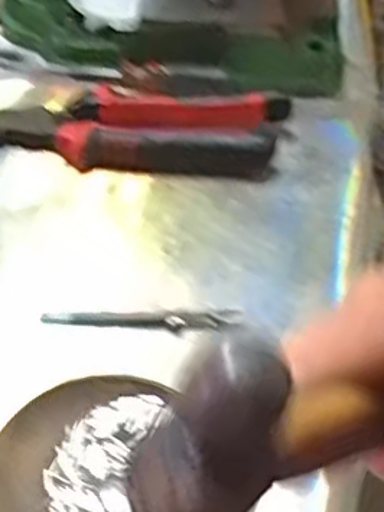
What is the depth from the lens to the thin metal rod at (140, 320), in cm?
45.1
